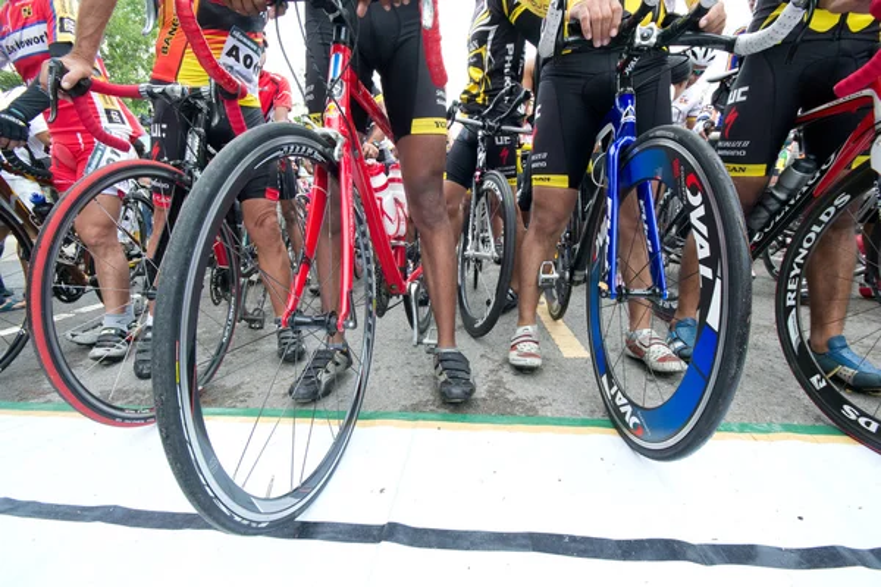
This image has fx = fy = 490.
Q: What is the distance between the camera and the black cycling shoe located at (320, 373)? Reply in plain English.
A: The depth is 1163 millimetres.
